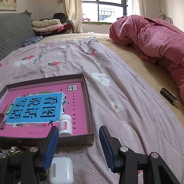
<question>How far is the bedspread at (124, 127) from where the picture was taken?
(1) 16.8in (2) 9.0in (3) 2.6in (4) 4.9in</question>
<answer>2</answer>
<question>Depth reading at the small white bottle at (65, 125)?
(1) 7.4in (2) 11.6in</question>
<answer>1</answer>
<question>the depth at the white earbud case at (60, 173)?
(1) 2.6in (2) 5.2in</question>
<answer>2</answer>
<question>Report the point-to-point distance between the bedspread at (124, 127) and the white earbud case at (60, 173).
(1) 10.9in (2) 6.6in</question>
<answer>2</answer>
